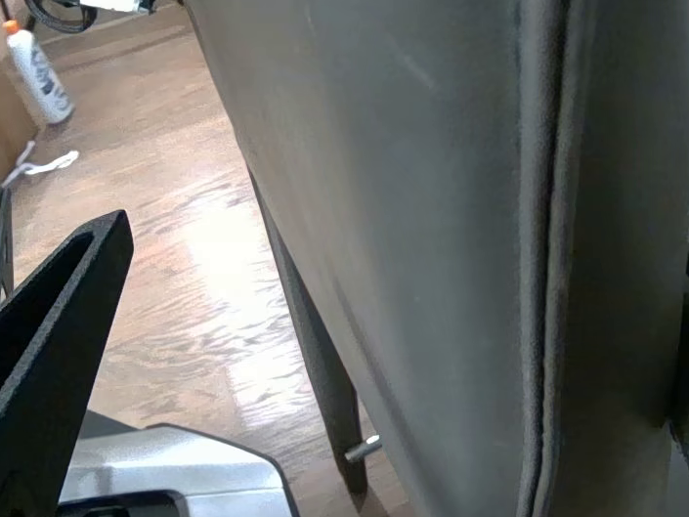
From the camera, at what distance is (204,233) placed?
1195 millimetres

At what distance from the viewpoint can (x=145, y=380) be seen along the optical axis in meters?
0.983

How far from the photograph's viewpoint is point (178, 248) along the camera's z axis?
1179 mm

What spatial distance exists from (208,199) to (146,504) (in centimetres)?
75.4

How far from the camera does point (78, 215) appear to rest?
52.06 inches

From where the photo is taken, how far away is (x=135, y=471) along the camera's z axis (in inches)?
24.50

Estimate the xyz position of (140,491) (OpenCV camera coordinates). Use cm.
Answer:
(-20.1, 22.9, 61.3)

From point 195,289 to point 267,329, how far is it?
0.175 meters

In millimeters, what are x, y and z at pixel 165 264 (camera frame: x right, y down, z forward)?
(-331, 10, 1154)

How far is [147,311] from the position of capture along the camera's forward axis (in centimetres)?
108.3

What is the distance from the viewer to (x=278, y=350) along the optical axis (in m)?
0.970

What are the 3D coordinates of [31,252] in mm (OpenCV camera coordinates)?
(-648, -12, 1277)

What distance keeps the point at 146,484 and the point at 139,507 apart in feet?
0.073

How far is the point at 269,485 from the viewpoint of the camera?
1.979ft

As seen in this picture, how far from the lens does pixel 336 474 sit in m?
0.814
